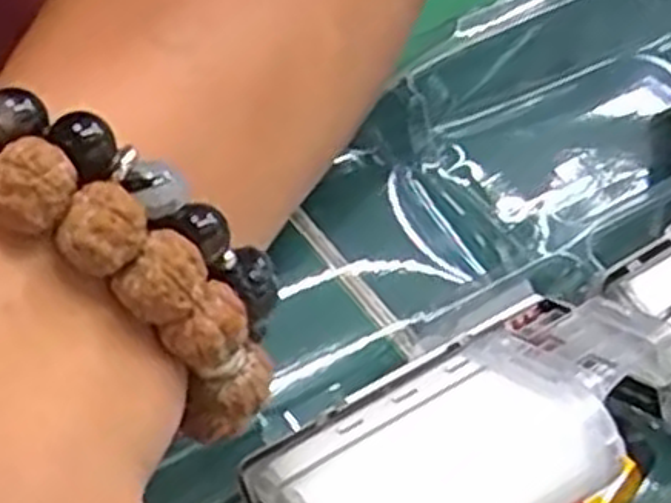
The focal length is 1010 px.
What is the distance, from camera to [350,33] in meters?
0.20

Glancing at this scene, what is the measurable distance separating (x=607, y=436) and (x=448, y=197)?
85mm

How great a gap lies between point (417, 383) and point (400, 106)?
0.08m

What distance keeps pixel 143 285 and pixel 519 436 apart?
7.6 centimetres

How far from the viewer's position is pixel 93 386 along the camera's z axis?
0.437ft

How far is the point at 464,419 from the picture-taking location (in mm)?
184

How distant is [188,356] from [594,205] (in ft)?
0.42

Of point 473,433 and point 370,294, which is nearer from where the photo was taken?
point 473,433

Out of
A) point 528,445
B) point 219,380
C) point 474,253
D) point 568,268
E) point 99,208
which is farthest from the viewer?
point 474,253

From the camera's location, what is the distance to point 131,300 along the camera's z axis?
0.14 metres

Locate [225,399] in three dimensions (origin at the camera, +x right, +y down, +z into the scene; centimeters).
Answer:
(-1.7, 2.3, 15.5)

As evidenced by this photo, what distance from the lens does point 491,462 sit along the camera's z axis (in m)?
0.17

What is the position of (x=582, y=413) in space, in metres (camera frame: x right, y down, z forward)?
(0.042, 0.028, 0.177)

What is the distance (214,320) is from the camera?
0.14 metres

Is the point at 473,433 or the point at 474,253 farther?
the point at 474,253

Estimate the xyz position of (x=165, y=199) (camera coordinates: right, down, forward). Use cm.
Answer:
(-2.4, -0.7, 14.4)

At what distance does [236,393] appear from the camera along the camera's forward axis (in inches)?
6.11

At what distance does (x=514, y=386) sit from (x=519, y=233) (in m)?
0.06

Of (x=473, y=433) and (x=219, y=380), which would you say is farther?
(x=473, y=433)

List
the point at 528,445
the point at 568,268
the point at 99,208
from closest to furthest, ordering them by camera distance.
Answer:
1. the point at 99,208
2. the point at 528,445
3. the point at 568,268

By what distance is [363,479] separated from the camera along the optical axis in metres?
0.18

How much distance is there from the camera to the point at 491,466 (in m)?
0.17
